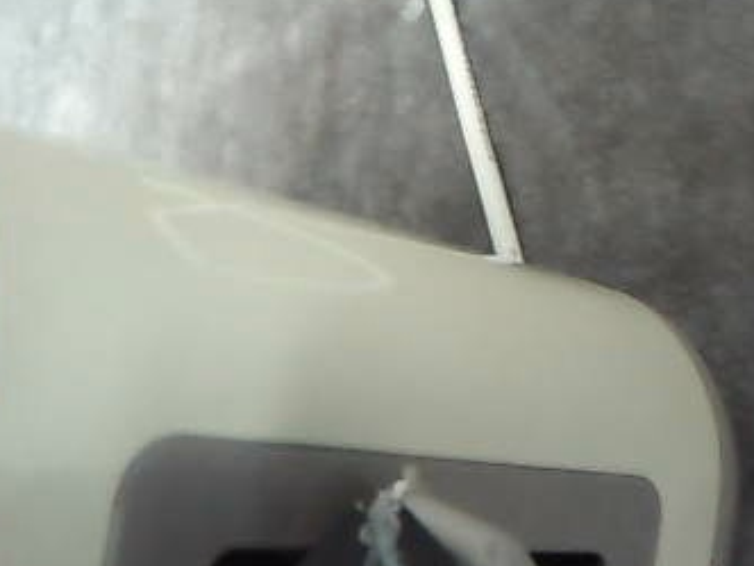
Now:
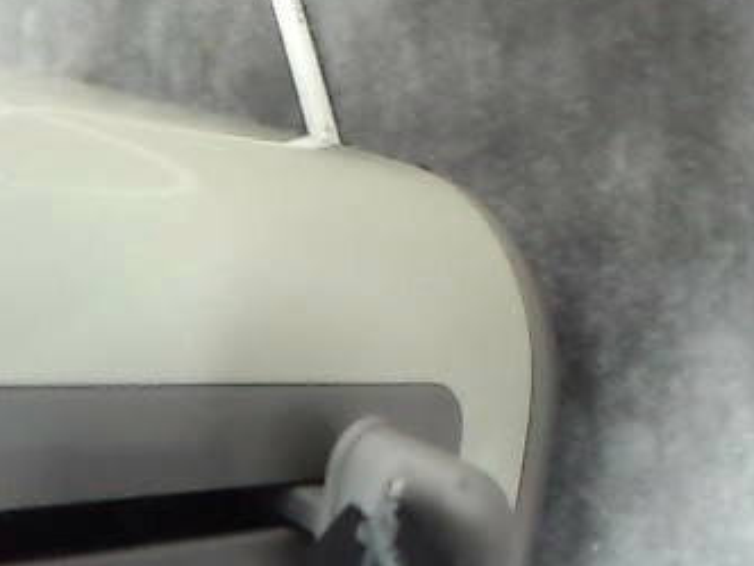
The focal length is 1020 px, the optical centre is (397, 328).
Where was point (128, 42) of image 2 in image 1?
[323, 171]
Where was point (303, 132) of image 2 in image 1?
[490, 252]
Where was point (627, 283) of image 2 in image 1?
out of view
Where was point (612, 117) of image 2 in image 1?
out of view
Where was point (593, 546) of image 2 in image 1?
out of view
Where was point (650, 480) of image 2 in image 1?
out of view
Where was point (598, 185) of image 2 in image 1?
out of view
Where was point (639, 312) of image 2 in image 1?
out of view
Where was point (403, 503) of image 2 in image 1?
on the gripper
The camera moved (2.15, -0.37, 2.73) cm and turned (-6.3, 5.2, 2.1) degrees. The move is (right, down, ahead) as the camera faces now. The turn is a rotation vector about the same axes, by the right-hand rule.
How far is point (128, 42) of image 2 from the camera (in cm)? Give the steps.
Match in image 1: (323, 171)
Lens distortion: small
Without the rotation = (323, 171) rotated by (6.3, -5.2, -2.1) degrees = (218, 56)
Disparity in x = 218 − 128 = 90 px
Pixels from centre = 218 − 397 = -179 px
Depth = (focal length × move right − pixels from centre × move ahead) ÷ disparity = (1020 × 2.15 − (-179) × 2.73) ÷ 90 = (2193 − (-488.67)) ÷ 90 = 2681.67 ÷ 90 = 29.8 cm
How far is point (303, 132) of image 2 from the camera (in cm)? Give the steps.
Match in image 1: (490, 252)
Lens distortion: small
Without the rotation = (490, 252) rotated by (6.3, -5.2, -2.1) degrees = (393, 137)
Disparity in x = 393 − 303 = 90 px
Pixels from centre = 393 − 397 = -4 px
Depth = (focal length × move right − pixels from centre × move ahead) ÷ disparity = (1020 × 2.15 − (-4) × 2.73) ÷ 90 = (2193 − (-10.92)) ÷ 90 = 2203.92 ÷ 90 = 24.5 cm
